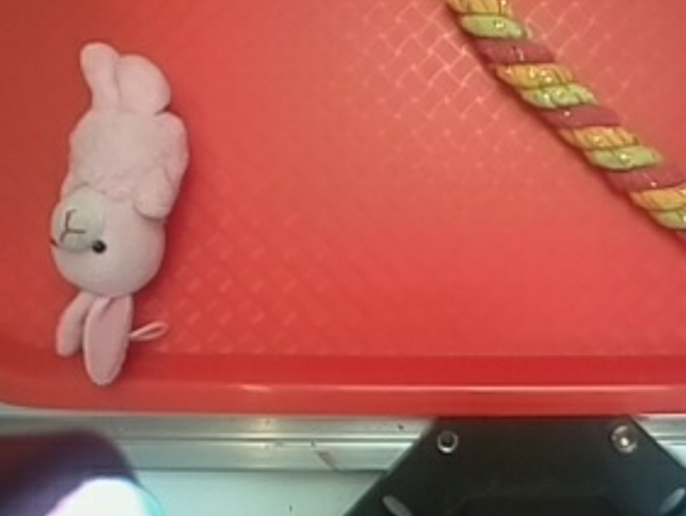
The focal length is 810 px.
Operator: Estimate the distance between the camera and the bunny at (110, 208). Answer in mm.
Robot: 266 mm
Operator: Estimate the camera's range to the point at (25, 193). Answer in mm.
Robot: 306 mm
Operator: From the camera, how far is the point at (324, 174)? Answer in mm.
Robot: 296 mm
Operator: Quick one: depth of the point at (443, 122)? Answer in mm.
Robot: 292 mm
